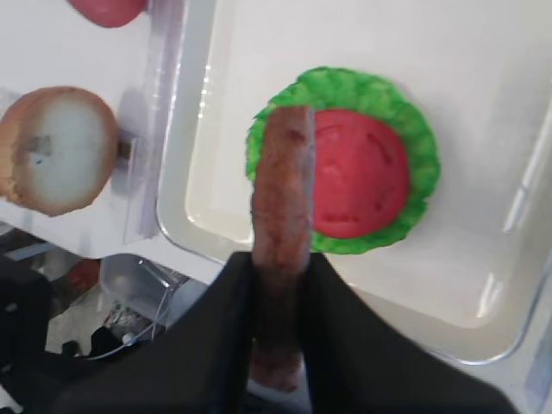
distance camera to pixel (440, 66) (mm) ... 258
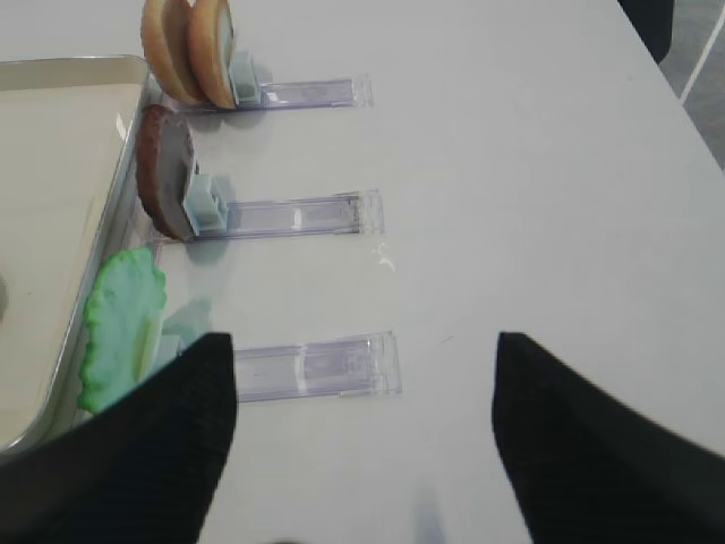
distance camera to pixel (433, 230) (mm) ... 413
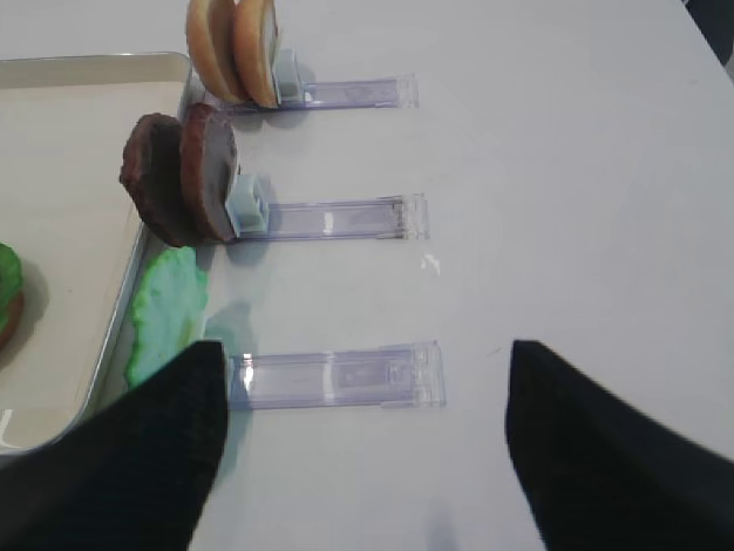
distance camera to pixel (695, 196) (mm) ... 419
